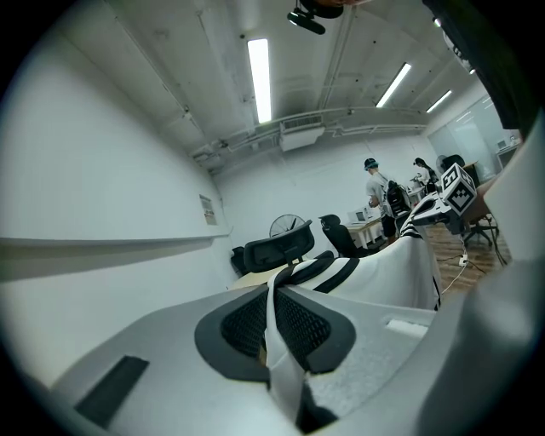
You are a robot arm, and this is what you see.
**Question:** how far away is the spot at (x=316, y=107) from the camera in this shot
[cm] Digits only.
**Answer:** 242

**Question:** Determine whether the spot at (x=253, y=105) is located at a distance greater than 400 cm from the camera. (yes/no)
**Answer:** no

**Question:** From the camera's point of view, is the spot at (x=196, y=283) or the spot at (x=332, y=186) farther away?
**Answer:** spot at (x=332, y=186)

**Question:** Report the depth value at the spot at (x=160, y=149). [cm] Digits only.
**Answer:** 130

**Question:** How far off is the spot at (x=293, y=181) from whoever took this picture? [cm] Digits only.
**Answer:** 308

